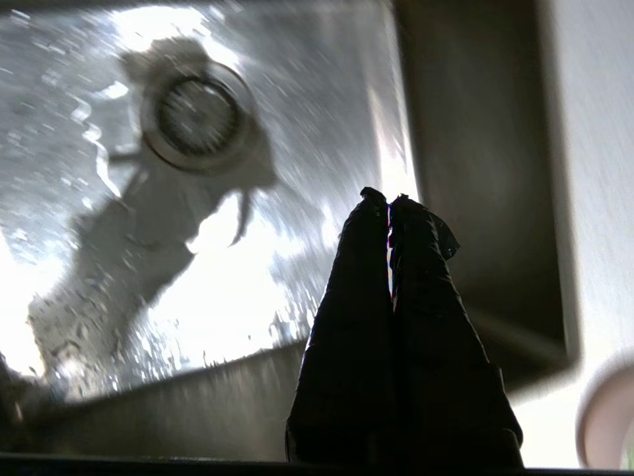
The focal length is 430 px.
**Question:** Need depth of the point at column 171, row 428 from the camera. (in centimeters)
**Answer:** 47.6 cm

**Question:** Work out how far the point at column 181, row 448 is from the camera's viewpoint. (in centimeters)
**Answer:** 47.8 cm

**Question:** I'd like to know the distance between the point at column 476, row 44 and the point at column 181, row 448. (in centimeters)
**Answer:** 50.4 cm

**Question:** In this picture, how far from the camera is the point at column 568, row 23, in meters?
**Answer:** 0.317 m

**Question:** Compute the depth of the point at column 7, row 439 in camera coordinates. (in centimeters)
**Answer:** 43.6 cm

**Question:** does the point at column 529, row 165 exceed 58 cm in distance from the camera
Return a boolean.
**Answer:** false

